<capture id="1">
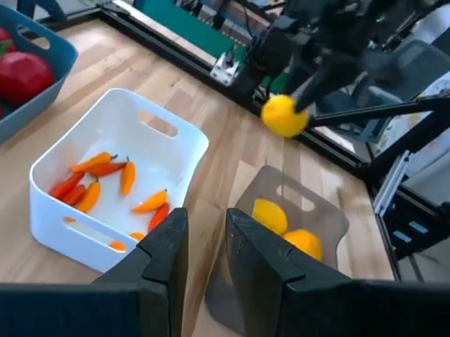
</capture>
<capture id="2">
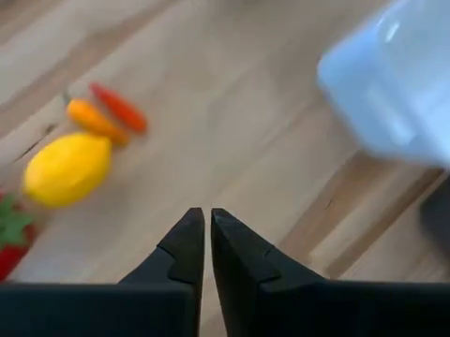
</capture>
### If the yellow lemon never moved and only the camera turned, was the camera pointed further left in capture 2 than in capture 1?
no

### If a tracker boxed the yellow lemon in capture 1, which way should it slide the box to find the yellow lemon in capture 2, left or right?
left

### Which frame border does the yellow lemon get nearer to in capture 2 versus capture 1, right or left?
left

